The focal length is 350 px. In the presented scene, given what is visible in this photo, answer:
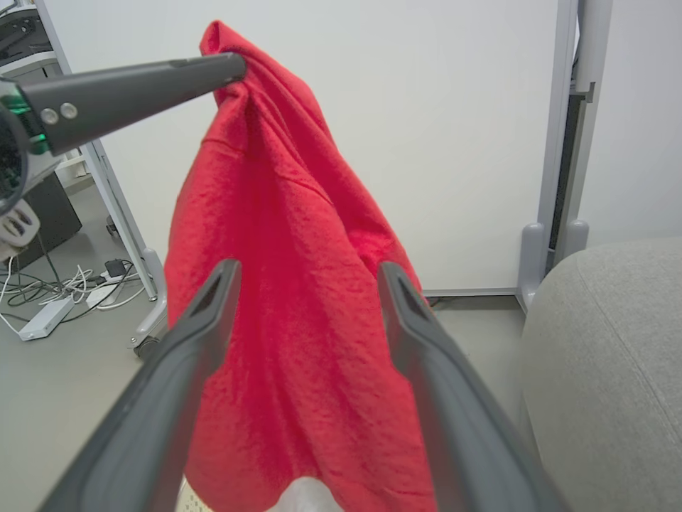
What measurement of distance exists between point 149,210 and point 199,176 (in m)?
0.848

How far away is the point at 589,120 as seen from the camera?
0.626 metres

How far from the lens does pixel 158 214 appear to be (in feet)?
2.812

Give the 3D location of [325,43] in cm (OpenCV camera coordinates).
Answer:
(-2.8, -38.4, 61.7)

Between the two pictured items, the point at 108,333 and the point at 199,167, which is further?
the point at 108,333

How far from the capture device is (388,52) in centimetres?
61.2

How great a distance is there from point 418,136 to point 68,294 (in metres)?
1.382

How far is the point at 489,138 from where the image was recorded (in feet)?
2.181

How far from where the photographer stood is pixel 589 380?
13.51 inches

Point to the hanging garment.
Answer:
(293, 299)

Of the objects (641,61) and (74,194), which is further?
(74,194)

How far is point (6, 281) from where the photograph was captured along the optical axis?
1421 mm

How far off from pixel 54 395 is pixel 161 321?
0.312 metres

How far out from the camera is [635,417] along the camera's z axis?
0.283 m

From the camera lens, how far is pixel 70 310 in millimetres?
1151

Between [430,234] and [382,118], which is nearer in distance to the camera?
[382,118]

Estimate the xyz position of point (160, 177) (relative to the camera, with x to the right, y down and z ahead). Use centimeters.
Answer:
(-43.9, -19.1, 80.0)

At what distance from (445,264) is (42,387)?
3.545 feet
